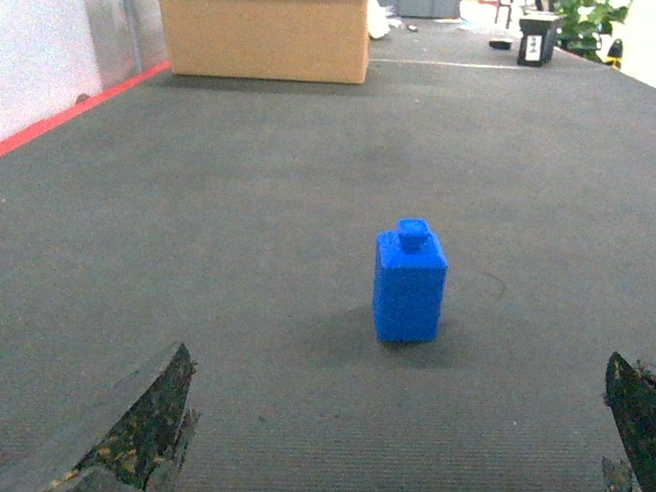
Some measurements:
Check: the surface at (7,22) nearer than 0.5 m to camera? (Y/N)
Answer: N
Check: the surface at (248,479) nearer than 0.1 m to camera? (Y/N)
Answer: N
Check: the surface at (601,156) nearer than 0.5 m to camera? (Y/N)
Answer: N
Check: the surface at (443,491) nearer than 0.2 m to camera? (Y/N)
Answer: N
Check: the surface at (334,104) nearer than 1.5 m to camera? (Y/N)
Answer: Y
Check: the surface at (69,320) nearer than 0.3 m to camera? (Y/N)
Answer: N
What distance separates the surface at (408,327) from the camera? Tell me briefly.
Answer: The depth of the surface at (408,327) is 0.354 m.
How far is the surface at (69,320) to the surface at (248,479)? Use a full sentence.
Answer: The direct distance between the surface at (69,320) and the surface at (248,479) works out to 0.208 m.
